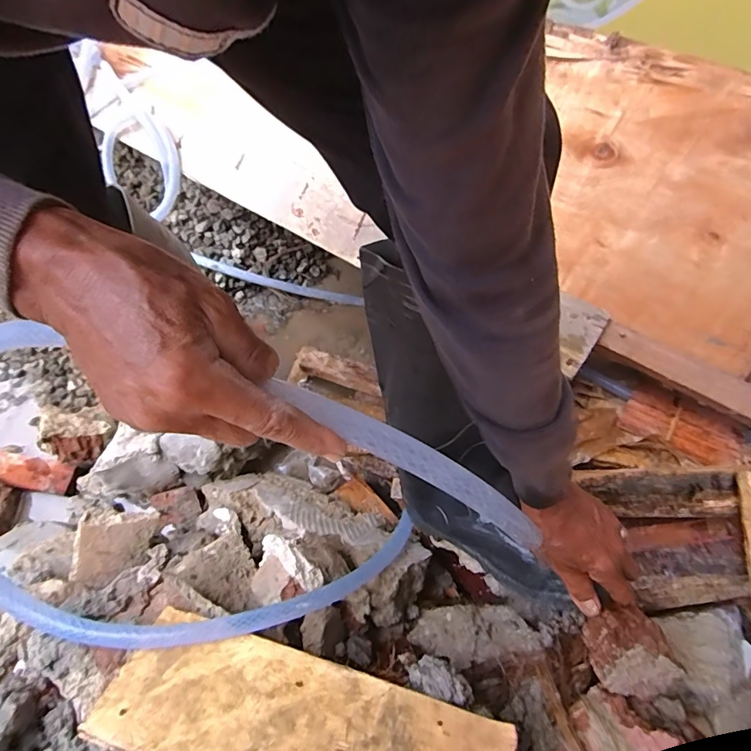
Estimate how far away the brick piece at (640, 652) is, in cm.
41.1
